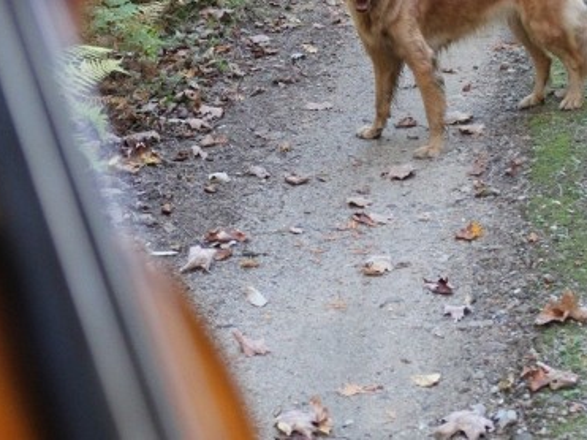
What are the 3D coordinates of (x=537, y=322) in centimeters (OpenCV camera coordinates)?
(123, 51, 570)

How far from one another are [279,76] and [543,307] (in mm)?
5052

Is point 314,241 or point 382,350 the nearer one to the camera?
point 382,350

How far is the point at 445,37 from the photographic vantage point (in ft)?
30.2

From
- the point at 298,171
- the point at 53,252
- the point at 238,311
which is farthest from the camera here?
the point at 298,171

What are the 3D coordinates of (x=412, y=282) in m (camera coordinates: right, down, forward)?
(0.68, 0.36, 6.50)

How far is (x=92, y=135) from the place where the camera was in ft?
2.60

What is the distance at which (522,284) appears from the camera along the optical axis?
244 inches

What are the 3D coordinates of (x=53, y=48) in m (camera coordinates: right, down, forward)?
(-0.15, -0.10, 0.69)

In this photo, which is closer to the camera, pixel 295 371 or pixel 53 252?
pixel 53 252

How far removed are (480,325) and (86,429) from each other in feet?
17.7

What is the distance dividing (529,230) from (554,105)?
8.93 ft

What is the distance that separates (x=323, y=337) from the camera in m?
5.94

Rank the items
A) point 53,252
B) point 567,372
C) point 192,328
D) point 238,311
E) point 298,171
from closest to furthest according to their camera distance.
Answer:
point 53,252
point 192,328
point 567,372
point 238,311
point 298,171

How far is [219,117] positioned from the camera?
9.35 m

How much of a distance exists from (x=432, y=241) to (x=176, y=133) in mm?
2740

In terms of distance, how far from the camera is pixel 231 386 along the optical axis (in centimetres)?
81

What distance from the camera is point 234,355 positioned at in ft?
19.0

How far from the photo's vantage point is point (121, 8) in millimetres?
8667

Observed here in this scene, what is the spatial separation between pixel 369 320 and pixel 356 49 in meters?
5.65

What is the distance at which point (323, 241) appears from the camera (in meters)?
7.18

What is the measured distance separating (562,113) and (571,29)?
736 mm

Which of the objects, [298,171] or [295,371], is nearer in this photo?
[295,371]
